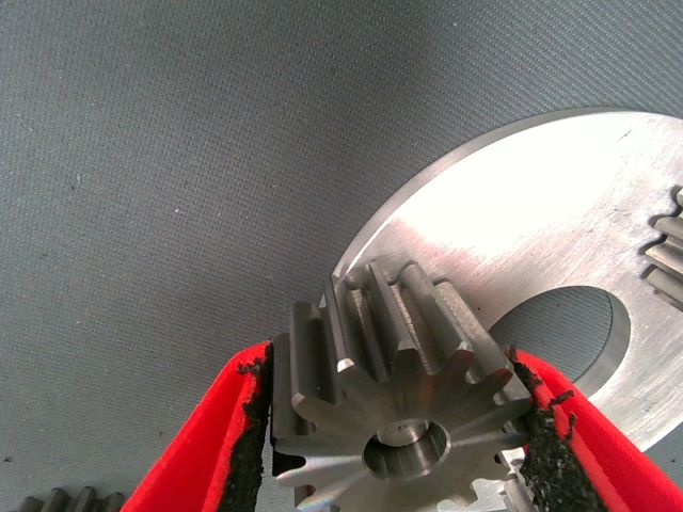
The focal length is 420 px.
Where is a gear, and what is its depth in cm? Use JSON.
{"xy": [399, 400], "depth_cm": 7.2}
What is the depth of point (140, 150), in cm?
8.5
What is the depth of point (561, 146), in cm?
8.8
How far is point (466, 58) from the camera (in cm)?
8.8
